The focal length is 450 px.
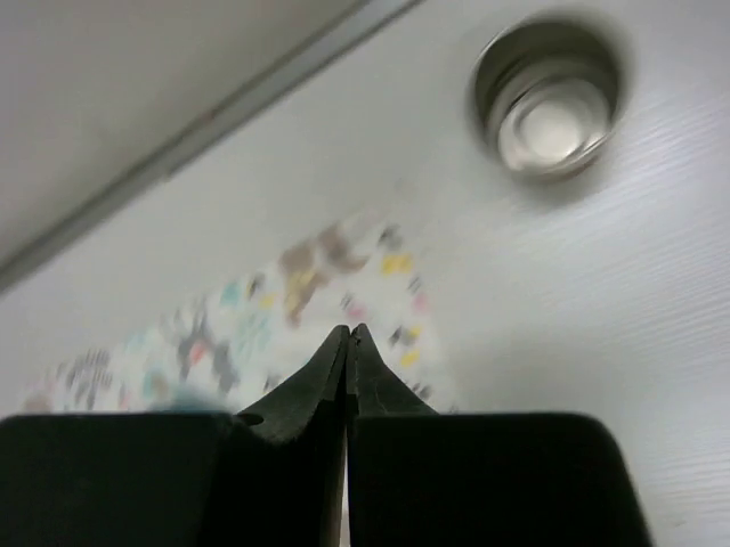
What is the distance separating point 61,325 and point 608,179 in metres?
0.586

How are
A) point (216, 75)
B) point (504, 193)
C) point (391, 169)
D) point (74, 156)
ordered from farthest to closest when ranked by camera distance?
point (74, 156) → point (216, 75) → point (391, 169) → point (504, 193)

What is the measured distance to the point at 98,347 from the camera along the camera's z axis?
501 millimetres

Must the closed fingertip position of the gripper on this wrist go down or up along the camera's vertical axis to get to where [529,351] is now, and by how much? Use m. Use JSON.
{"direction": "down", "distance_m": 0.031}

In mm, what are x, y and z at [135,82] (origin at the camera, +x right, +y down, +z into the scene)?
(-191, -160, 367)

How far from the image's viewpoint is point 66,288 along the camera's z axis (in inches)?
20.60

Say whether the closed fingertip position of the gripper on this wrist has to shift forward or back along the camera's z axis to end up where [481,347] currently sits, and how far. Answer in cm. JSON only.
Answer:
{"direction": "forward", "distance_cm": 16.6}

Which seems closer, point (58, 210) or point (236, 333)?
point (236, 333)

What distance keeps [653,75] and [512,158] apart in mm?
90

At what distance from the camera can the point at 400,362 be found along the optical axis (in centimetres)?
34.2

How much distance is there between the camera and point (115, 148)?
17.59 inches

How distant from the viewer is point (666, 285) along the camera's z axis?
26.6cm

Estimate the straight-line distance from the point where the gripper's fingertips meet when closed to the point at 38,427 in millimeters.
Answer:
118

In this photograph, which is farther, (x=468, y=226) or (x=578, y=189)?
(x=468, y=226)

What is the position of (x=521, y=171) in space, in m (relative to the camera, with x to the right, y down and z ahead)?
(0.102, -0.070, 0.296)

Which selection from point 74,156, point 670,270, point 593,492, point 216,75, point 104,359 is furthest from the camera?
point 104,359

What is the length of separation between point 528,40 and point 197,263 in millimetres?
330

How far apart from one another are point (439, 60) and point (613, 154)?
133mm

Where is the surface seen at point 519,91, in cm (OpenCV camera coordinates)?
(9.9, -12.0, 29.1)

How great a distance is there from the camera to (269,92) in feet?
1.262

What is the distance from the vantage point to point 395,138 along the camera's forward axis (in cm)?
33.5

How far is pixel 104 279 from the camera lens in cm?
49.1

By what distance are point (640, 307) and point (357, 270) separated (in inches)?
7.62

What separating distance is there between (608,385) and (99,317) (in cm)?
50.0

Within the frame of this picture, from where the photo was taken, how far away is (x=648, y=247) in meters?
0.268

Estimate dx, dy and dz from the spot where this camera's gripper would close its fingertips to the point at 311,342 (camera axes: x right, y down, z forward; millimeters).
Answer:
(-41, 35, 226)

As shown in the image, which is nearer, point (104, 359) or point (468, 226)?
point (468, 226)
